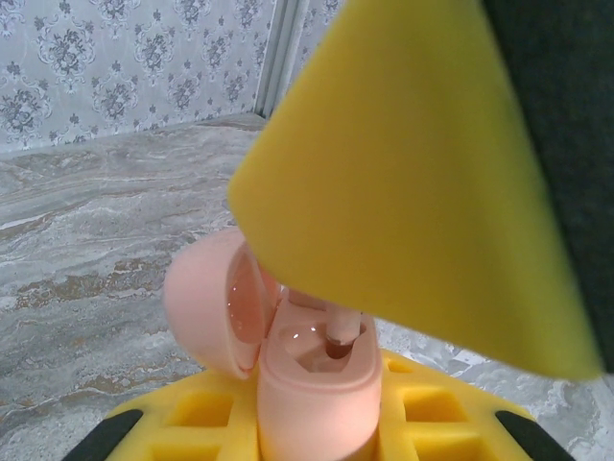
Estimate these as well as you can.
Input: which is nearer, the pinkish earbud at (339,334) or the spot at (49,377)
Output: the pinkish earbud at (339,334)
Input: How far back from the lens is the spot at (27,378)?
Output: 240 mm
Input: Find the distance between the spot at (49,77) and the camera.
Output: 429 mm
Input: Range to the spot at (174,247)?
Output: 372 mm
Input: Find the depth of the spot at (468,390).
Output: 67 mm
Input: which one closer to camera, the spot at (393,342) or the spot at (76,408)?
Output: the spot at (76,408)
